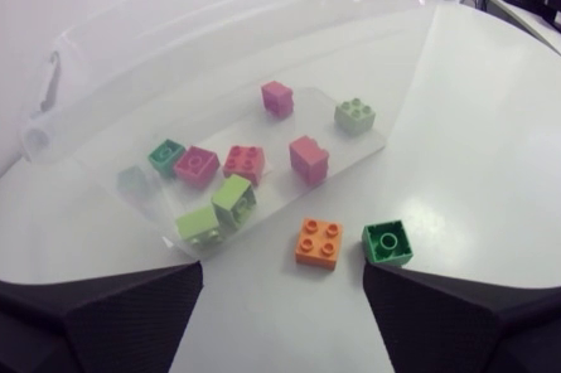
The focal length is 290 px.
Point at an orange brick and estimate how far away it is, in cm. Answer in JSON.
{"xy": [319, 241], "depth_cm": 21.0}
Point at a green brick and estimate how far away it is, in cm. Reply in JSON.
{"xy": [387, 243], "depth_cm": 21.0}
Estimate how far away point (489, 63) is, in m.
0.39
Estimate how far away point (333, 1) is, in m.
0.10
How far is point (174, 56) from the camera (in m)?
0.09
